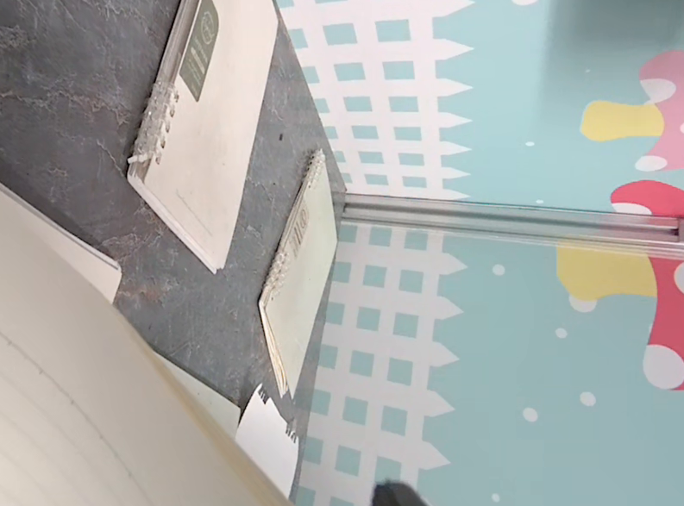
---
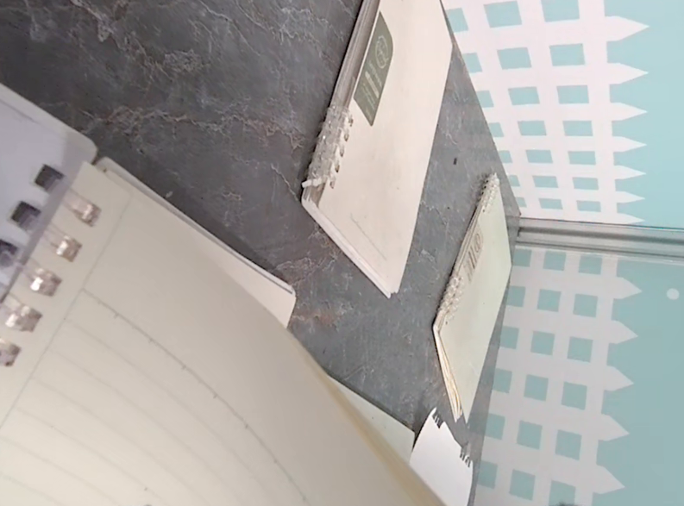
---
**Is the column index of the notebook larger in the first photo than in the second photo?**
No

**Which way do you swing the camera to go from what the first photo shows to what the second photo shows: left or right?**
Left

